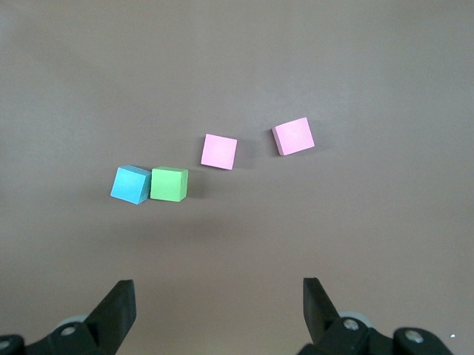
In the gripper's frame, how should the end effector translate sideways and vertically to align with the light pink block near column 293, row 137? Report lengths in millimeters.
121 millimeters right, 94 millimeters up.
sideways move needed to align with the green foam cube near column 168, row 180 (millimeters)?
123 millimeters left.
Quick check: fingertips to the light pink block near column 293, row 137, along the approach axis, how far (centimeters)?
40.2 centimeters.
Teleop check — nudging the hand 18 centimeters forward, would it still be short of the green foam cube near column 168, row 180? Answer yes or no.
Yes.
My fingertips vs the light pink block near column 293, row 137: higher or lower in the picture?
Lower.
